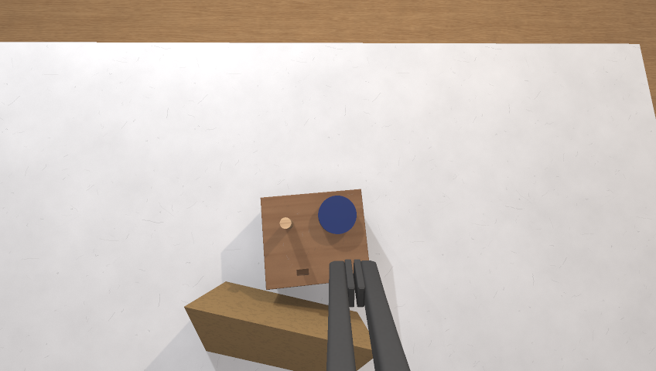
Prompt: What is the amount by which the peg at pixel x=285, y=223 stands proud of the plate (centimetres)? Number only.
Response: 3.6

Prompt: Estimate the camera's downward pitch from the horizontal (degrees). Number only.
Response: 80

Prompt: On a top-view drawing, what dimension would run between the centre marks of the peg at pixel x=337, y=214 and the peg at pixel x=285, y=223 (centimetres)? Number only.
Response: 4.2

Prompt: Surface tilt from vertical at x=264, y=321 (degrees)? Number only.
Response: 1

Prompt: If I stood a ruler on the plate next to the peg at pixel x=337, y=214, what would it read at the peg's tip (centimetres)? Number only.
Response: 1.0

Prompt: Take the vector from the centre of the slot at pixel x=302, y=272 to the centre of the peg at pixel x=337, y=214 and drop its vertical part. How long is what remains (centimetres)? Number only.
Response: 5.6

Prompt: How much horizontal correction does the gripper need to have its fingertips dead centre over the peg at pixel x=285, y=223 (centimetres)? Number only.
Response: 3.9

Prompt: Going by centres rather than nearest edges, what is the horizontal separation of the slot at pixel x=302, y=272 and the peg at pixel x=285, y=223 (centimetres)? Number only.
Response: 4.2

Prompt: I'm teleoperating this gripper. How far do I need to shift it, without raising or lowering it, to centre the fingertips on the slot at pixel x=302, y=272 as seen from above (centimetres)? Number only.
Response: 2.9

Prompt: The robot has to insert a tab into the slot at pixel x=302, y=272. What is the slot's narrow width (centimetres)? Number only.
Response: 0.5

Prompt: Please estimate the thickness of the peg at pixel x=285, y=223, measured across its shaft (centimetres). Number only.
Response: 0.8

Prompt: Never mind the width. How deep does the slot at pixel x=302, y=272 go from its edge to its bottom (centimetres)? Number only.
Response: 0.6

